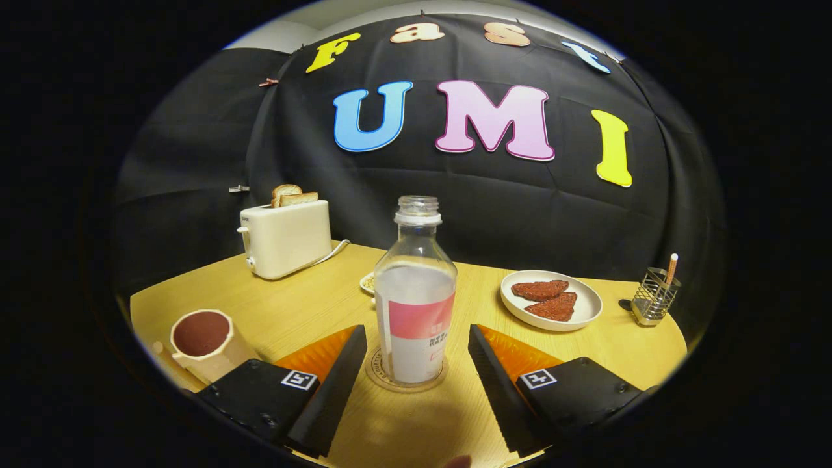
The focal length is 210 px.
Prompt: To keep a napkin apart from the white toaster, which side of the photo, right or left, should it be placed on?
Response: right

Prompt: Turn the photo upside down with a half-turn. Is the white toaster then to the right or left of the bottle near [414, 275]?
Response: right

